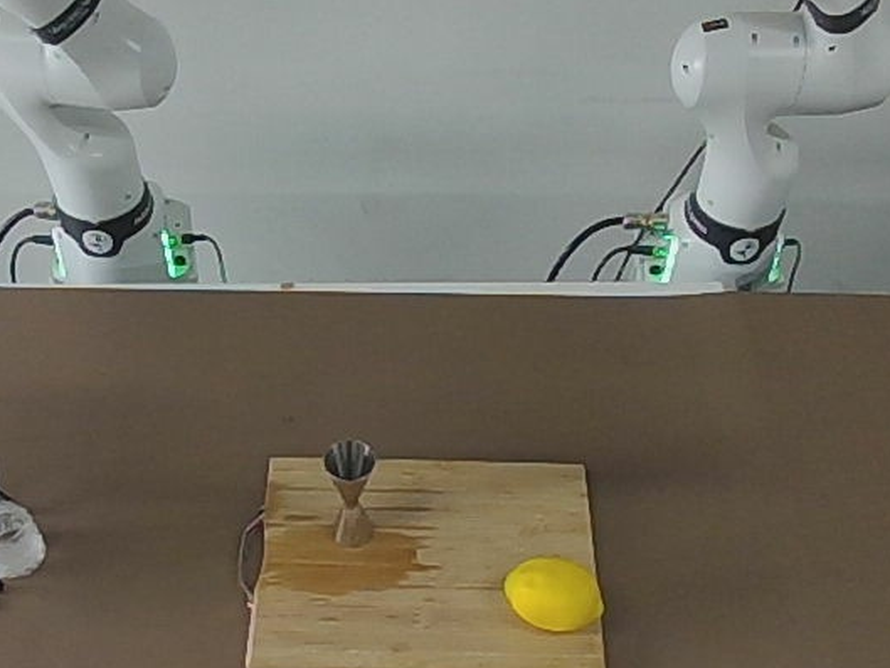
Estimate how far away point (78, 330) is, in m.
1.208
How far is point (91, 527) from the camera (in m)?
1.045
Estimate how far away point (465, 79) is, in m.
1.724
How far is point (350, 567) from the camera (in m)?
0.999
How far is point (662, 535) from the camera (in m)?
1.049
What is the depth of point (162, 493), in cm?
107.2
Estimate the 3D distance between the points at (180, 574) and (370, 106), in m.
1.058
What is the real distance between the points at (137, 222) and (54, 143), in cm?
14.3
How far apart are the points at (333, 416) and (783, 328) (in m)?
0.538
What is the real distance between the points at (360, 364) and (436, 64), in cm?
76.1
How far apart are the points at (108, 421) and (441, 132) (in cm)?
94.3
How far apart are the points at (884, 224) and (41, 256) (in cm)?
153.9
